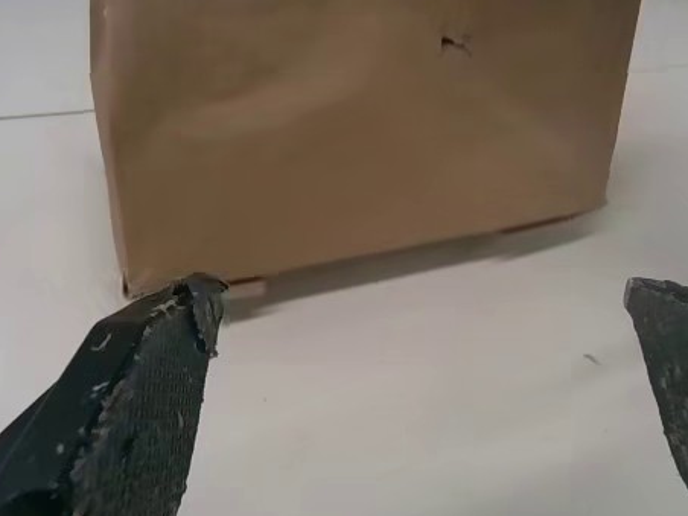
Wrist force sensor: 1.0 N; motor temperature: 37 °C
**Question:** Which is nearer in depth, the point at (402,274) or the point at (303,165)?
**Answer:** the point at (303,165)

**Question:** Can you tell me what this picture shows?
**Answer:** A large brown paper-like object with a small tear in it sits on a white surface, with two worn, dark gripper fingers at the left and right edges.

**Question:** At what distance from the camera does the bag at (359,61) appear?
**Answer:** 196 millimeters

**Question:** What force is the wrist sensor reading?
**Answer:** 1.0 N

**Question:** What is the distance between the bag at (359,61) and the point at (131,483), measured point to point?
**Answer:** 158 millimeters

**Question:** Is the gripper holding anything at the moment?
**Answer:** No, there is nothing between its two fingers.

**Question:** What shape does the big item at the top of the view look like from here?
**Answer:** The part in view looks roughly rectangular, with its lower edge at a slant.

